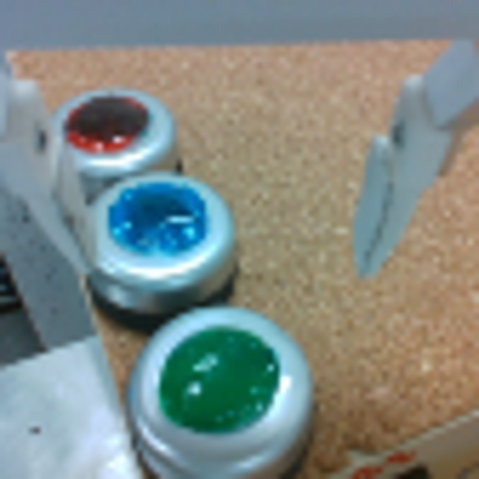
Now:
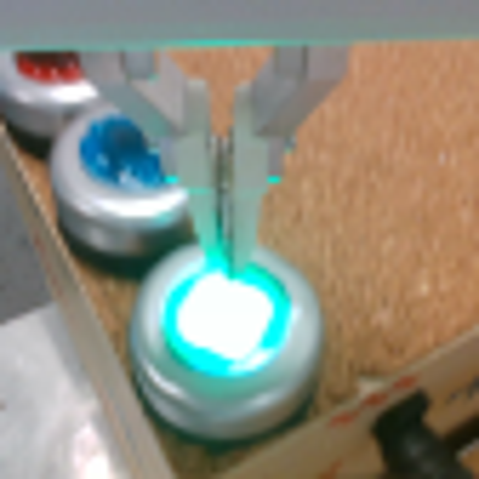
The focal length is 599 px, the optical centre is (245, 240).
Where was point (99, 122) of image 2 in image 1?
[132, 190]
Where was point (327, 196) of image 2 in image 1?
[341, 269]
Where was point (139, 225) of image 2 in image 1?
[153, 286]
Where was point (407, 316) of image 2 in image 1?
[406, 394]
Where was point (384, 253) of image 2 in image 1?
[390, 329]
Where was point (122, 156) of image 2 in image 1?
[145, 222]
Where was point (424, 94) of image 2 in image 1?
[448, 175]
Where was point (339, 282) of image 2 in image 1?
[342, 354]
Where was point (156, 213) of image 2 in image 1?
[170, 276]
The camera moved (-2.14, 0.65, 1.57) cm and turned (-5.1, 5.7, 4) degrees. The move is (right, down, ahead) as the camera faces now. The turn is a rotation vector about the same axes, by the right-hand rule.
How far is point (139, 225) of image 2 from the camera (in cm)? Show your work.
Match in image 1: (153, 286)
Lens distortion: small
With the camera's turn undone = (153, 286) rotated by (5.1, -5.7, -4) degrees = (93, 241)
Shift in x = 93 − 139 = -46 px
Pixels from centre = 93 − 245 = -152 px
Depth = (focal length × move right − pixels from centre × move ahead) / shift = (599 × (-2.14) − (-152) × 1.57) / (-46) = (-1281.86 − (-238.64)) / (-46) = -1043.22 / (-46) = 22.7 cm
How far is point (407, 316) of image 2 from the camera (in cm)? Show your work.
Match in image 1: (406, 394)
Lens distortion: small
With the camera's turn undone = (406, 394) rotated by (5.1, -5.7, -4) degrees = (349, 327)
Shift in x = 349 − 407 = -58 px
Pixels from centre = 349 − 245 = 104 px
Depth = (focal length × move right − pixels from centre × move ahead) / shift = (599 × (-2.14) − 104 × 1.57) / (-58) = (-1281.86 − 163.28) / (-58) = -1445.14 / (-58) = 24.9 cm
